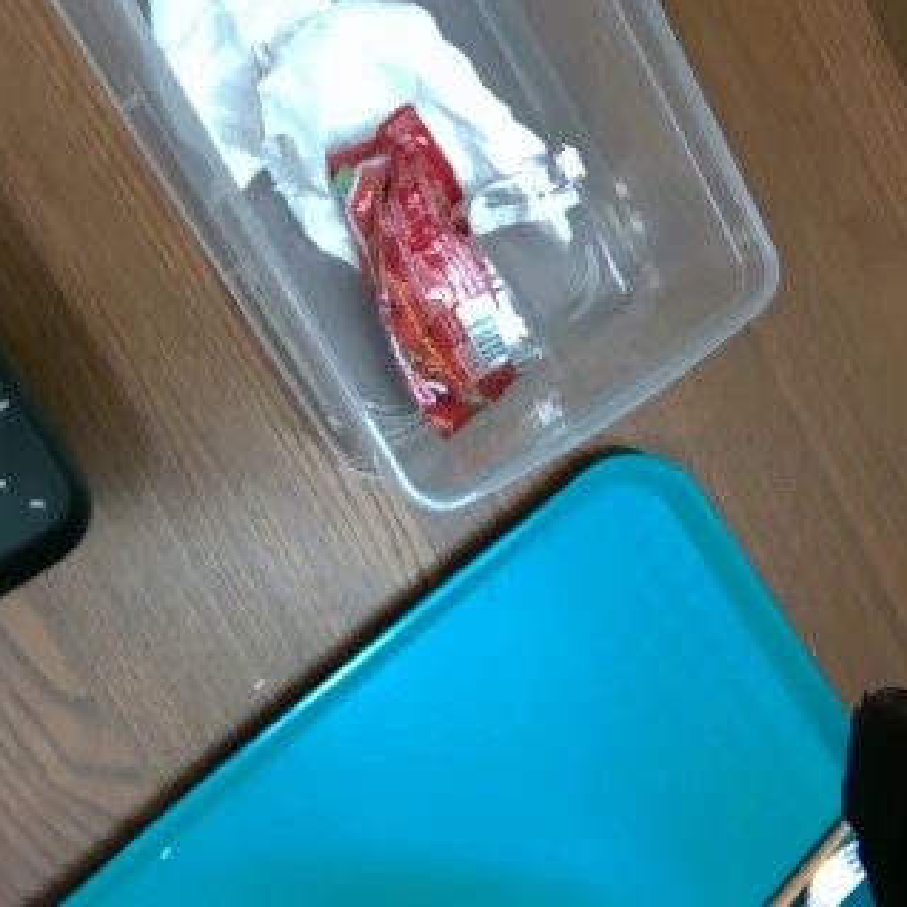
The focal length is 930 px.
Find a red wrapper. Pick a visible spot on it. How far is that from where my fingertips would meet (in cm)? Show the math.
Where the fingertips would meet: pixel (402, 724), depth ~ 9.5 cm
Red wrapper: pixel (432, 280), depth ~ 39.0 cm
Ahead = object depth - fingertip depth = 39.0 - 9.5 = 29.5 cm
Right of the fingertips ~ 0.9 cm
Down from the fingertips ~ -8.2 cm
Straight-line distance = sqrt(ahead**2 + right**2 + down**2) = sqrt(29.5**2 + 0.9**2 + (-8.2)**2) = 30.6 cm
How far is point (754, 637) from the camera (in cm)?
48.8
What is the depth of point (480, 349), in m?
0.40
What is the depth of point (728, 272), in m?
0.38
